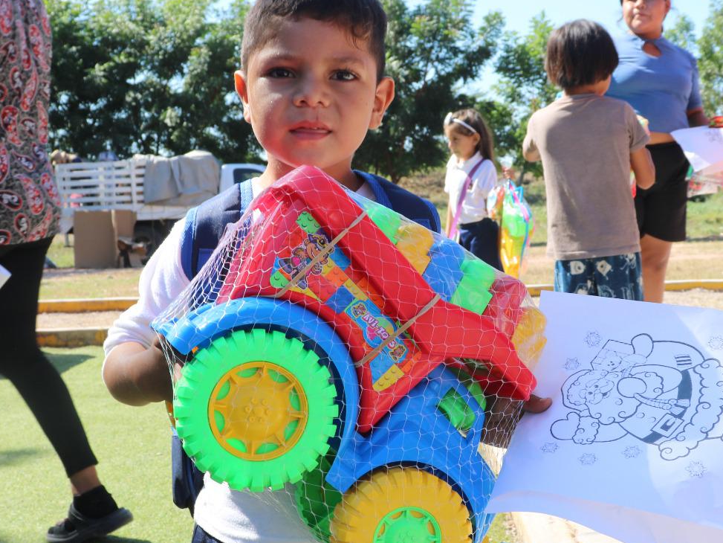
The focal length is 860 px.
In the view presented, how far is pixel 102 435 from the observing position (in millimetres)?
4392

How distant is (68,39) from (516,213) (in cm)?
2344

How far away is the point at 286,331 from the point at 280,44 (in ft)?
1.92

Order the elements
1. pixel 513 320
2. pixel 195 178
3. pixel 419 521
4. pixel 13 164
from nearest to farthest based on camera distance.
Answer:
pixel 419 521
pixel 513 320
pixel 13 164
pixel 195 178

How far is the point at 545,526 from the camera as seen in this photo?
2.94m

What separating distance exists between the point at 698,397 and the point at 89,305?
8343 mm

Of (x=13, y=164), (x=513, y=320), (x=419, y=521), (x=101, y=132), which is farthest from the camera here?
(x=101, y=132)

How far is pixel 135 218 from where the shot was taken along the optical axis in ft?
56.6

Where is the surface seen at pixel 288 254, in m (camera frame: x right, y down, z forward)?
(-0.09, -0.02, 1.07)

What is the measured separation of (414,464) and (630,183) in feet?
8.69

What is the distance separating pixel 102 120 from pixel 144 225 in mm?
9188

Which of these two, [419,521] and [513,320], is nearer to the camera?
[419,521]

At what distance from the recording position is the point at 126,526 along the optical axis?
10.5ft

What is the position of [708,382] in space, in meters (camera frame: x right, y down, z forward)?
(0.48, 0.15, 1.16)

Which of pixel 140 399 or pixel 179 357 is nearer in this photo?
pixel 179 357

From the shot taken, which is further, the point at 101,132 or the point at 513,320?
the point at 101,132

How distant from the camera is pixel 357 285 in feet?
3.58

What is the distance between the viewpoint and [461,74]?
2593cm

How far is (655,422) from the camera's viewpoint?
3.76 feet

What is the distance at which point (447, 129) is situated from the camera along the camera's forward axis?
23.6ft

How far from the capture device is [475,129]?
7.22 meters

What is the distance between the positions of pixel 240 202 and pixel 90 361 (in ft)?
17.0

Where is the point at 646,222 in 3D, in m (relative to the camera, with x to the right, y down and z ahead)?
(1.40, -0.24, 4.14)
